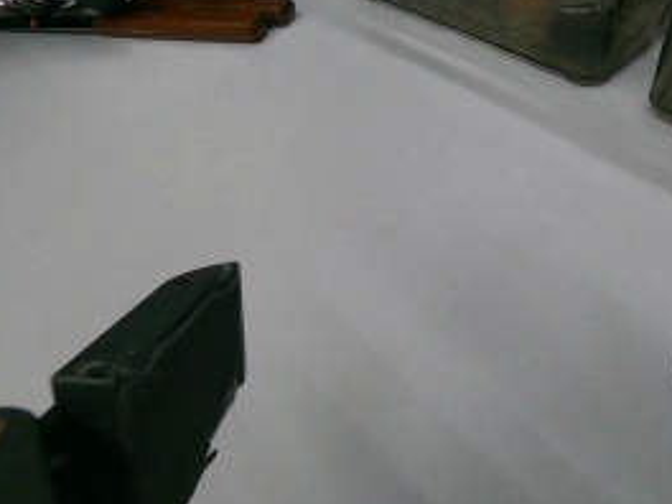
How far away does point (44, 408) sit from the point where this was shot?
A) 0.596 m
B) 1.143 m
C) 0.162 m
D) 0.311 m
C
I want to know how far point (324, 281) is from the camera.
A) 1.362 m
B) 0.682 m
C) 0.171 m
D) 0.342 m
C
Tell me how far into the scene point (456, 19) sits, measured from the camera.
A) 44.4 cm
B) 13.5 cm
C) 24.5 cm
C
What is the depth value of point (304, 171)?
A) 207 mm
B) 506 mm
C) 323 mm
A
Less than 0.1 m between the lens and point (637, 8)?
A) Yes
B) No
B
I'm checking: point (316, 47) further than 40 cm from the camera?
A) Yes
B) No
B
